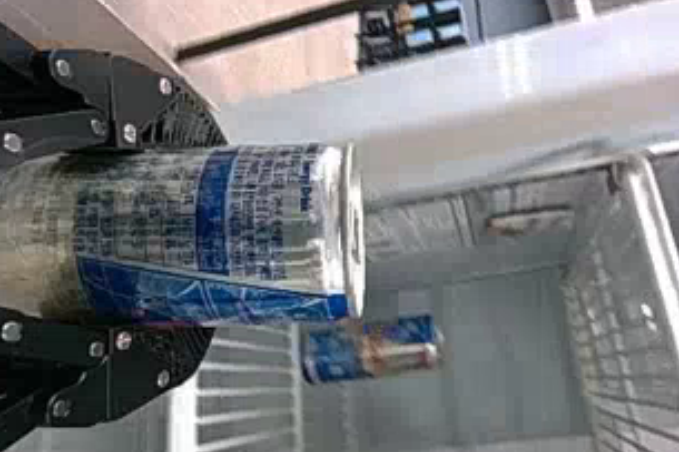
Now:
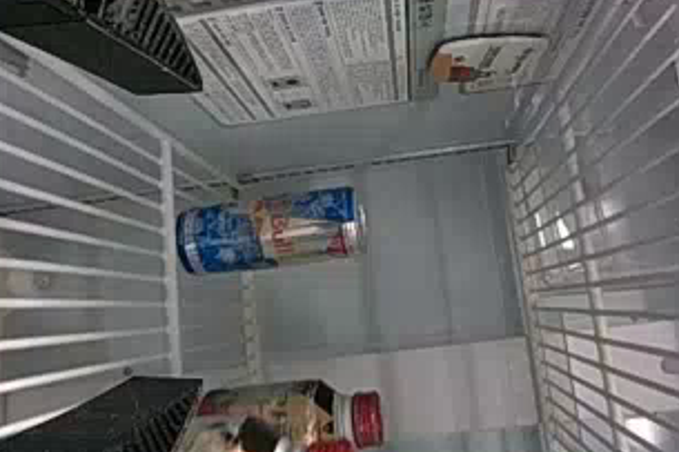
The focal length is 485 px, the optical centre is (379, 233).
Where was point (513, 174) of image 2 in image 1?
[569, 288]
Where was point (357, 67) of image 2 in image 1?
[431, 233]
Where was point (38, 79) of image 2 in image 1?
hidden
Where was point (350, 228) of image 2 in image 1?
[431, 349]
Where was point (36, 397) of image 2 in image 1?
out of view
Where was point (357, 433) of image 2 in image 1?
out of view
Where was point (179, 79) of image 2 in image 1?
hidden
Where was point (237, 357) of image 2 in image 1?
[340, 448]
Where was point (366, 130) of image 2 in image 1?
[441, 263]
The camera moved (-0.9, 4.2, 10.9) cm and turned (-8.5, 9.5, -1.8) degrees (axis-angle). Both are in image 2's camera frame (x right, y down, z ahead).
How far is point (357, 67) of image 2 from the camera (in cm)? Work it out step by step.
Match in image 1: (431, 233)
Lens distortion: small
Corrected for the turn = (431, 233) rotated by (8.5, -9.5, 1.8) degrees = (351, 161)
Parallax in y = 161 - 67 = 94 px
Pixels from centre = 161 - 233 = -72 px
Depth = (focal length * move down - pixels from centre * move ahead) / parallax = (485 * 4.2 - (-72) * 10.9) / 94 = (2037 - (-784.8)) / 94 = 2821.8 / 94 = 30.0 cm
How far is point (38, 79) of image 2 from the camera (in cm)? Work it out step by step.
Match in image 1: hidden, so can't triangulate
Estimated depth: about 23.5 cm
